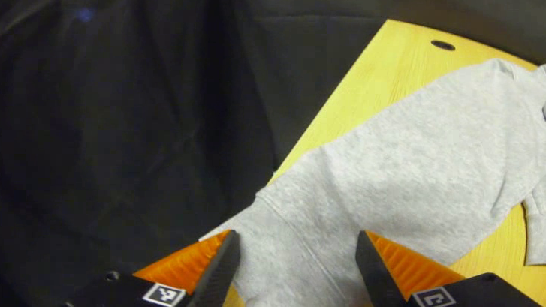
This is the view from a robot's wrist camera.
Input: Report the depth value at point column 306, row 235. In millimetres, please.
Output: Roughly 154 mm.
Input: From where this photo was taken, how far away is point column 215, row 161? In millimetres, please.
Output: Roughly 588 mm.
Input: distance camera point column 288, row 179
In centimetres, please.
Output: Roughly 18.7 cm.
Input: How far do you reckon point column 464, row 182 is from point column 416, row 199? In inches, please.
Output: Roughly 2.1 in.
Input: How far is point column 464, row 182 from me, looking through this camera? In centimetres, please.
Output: Roughly 15.6 cm.
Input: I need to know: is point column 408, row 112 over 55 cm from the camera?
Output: No.
